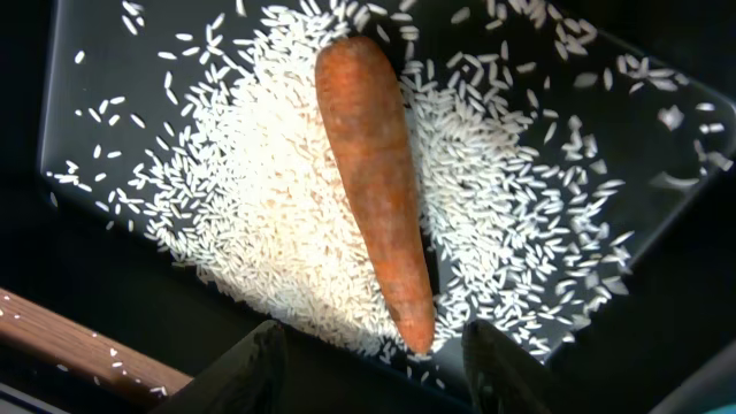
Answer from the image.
A grasp on the carrot requires a jaw opening of about 2.3cm.
